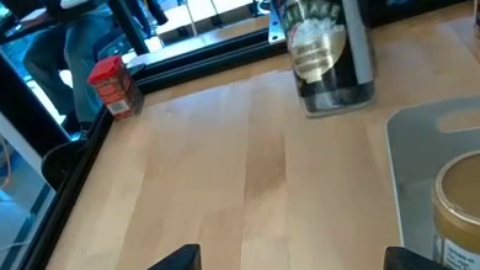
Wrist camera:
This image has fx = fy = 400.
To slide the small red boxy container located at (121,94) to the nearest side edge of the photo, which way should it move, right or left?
Left.
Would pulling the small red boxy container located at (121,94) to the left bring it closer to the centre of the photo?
No.
